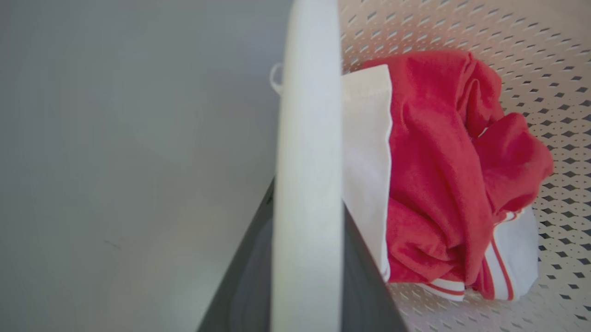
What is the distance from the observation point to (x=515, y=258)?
0.146m

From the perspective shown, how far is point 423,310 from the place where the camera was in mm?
154

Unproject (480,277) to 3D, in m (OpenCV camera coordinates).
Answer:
(0.123, 0.078, 0.143)

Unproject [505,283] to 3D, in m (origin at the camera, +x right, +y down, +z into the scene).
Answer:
(0.139, 0.082, 0.140)

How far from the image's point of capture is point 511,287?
0.455ft

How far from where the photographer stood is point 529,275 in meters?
0.147

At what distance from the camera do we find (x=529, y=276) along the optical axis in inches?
5.74

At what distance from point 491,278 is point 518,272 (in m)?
0.022

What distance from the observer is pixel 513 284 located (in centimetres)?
13.9

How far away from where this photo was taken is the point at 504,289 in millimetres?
140

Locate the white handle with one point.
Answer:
(306, 139)

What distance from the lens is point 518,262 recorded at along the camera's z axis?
0.146 meters
